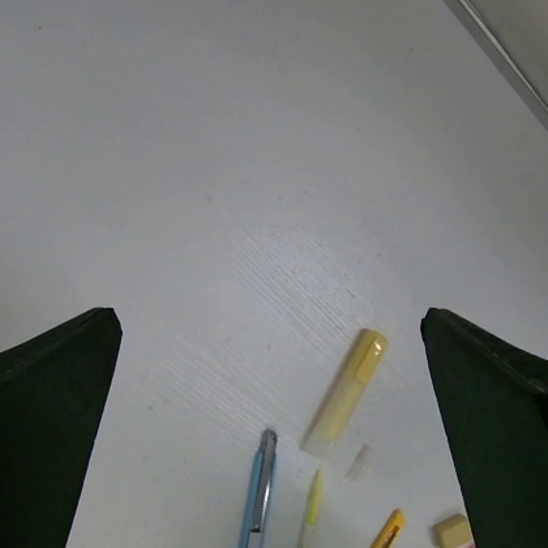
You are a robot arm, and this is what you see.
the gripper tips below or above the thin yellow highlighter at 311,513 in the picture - above
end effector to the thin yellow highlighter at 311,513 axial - 2.7 centimeters
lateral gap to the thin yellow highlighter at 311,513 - right by 2.4 centimeters
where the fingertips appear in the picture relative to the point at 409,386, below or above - above
